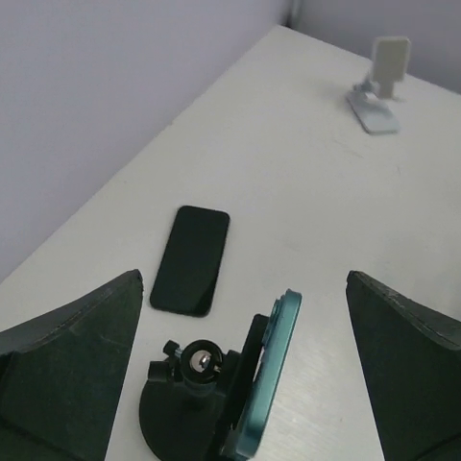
depth to the clamp cradle near (176, 431) - 34.3 cm.
end effector lateral offset to the clamp cradle near (176, 431) - 6.4 cm left.
axial distance tip to the phone near (184, 283) - 15.3 cm.
the phone near (184, 283) horizontal side vs hand - Left.
